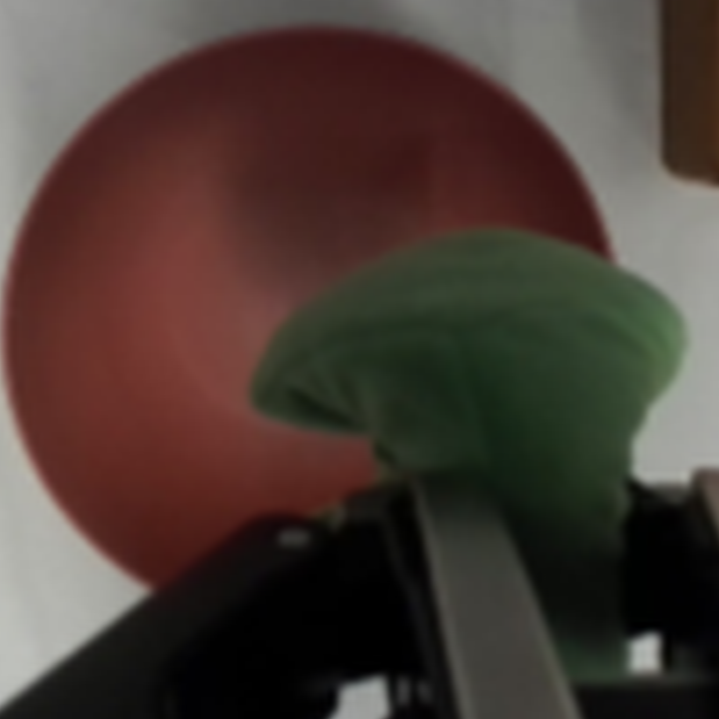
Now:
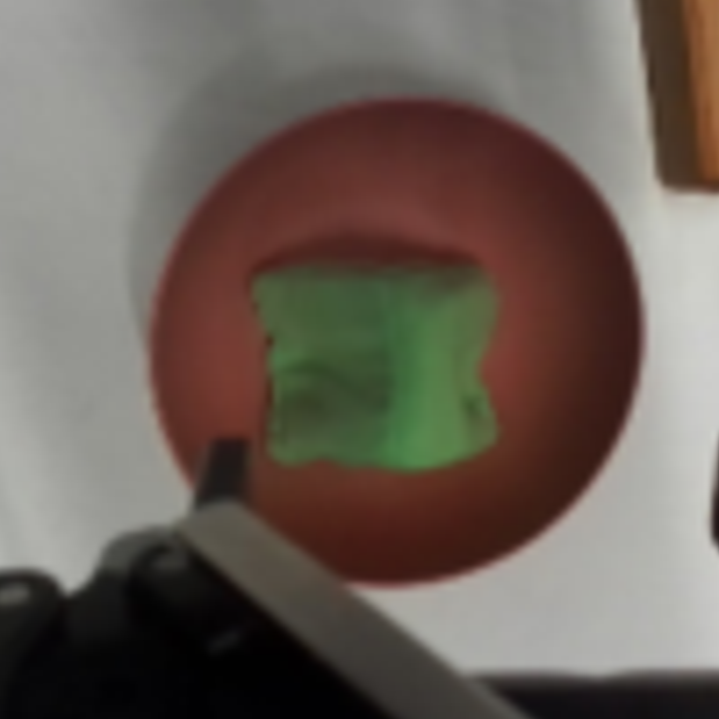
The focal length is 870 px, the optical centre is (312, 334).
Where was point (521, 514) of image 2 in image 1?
hidden
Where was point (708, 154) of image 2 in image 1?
out of view
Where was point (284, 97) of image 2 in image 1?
[220, 24]
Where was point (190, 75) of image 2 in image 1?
out of view
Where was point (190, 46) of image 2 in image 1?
out of view
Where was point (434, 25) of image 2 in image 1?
out of view
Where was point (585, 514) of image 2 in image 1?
hidden
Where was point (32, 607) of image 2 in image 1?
on the gripper
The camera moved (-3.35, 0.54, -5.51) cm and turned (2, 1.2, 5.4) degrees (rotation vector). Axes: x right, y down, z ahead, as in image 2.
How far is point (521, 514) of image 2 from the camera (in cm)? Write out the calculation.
In image 1: hidden, so can't triangulate
Depth by eye: about 32.8 cm
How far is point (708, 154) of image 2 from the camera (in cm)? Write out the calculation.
In image 1: out of view, so can't triangulate
Depth by eye: about 32.3 cm
